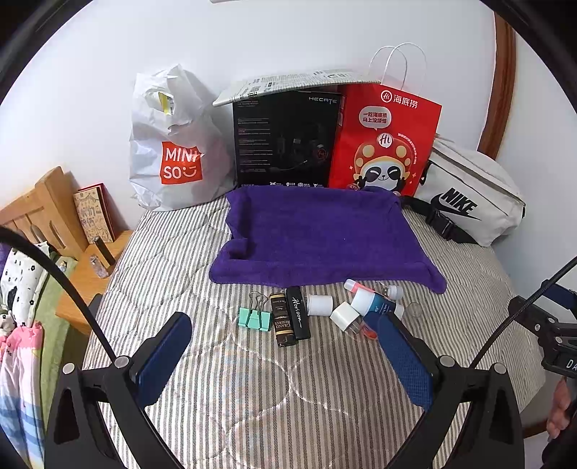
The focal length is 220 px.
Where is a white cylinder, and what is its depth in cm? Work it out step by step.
Pixel: (319, 305)
Opposite edges: (306, 305), (333, 306)
Span in pixels = √((333 − 306)² + (306 − 305)²) = 27 px
Actual span ≈ 3.7 cm
Depth = focal length × actual span ÷ span in pixels = 220 × 3.7 ÷ 27 = 30.1 cm
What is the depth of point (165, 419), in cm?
18.1
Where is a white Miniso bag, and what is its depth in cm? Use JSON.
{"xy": [173, 144], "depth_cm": 33.6}
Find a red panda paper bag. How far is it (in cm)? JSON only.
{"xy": [382, 144], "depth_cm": 40.1}
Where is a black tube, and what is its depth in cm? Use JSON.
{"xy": [298, 313], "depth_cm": 29.0}
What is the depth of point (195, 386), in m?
0.219
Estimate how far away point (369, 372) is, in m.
0.239
